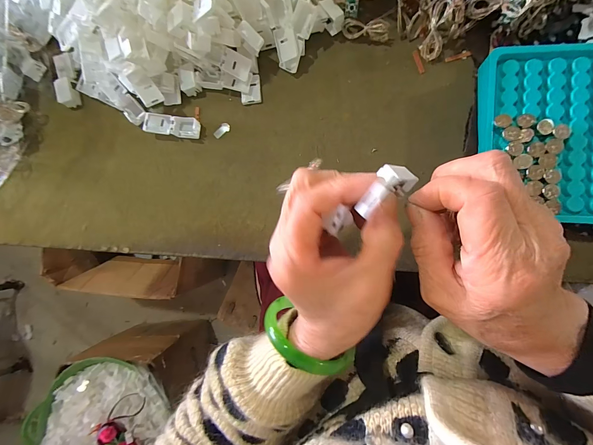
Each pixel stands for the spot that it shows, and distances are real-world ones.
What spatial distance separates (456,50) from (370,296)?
24.0cm

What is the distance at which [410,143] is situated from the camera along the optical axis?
0.261 m

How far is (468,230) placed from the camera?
13.6 cm

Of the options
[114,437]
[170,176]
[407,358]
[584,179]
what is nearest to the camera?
[584,179]

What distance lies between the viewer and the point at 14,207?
1.049 feet

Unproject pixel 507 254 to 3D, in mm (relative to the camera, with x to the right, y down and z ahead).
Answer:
(95, 15, 129)

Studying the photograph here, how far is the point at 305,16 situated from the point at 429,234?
223 mm

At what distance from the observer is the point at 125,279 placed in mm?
771

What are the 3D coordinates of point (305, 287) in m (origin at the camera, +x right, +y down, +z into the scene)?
(0.005, 0.036, 0.158)

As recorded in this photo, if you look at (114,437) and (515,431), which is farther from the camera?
(114,437)

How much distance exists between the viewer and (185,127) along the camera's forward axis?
29.4 cm

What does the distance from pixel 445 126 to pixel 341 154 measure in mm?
94

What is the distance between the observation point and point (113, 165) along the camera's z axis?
0.307m

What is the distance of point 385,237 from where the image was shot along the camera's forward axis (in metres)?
0.159

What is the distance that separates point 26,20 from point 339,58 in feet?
1.081

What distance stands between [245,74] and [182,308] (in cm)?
97.6

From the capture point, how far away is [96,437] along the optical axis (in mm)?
676

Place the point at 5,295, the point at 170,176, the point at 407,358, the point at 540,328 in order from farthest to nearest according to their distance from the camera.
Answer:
the point at 5,295
the point at 170,176
the point at 407,358
the point at 540,328

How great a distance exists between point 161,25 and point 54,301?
4.147ft

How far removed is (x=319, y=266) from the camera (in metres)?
0.156

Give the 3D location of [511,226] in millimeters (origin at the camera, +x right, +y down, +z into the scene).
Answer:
(98, 2, 131)

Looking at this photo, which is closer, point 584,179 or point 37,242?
point 584,179

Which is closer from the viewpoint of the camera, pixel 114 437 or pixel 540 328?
pixel 540 328
